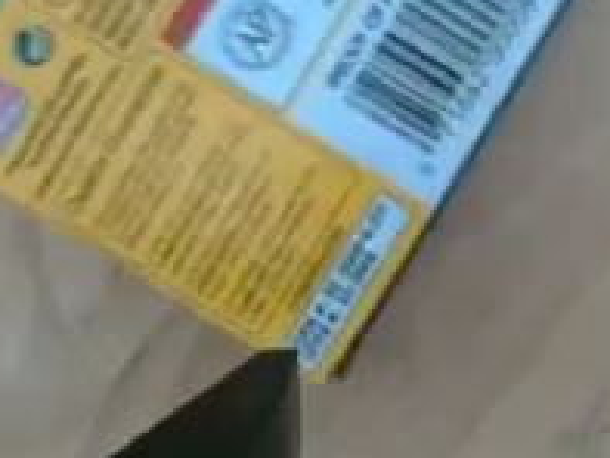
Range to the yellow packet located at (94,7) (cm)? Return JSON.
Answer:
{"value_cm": 13.7}
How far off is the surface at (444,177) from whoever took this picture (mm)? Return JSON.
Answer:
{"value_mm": 136}
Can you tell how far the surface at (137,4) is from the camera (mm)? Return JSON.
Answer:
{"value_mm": 136}
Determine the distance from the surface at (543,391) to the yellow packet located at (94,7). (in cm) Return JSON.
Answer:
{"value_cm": 8.5}
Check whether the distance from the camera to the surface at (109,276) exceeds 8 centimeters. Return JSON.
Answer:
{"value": true}
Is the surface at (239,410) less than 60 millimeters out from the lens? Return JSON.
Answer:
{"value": false}
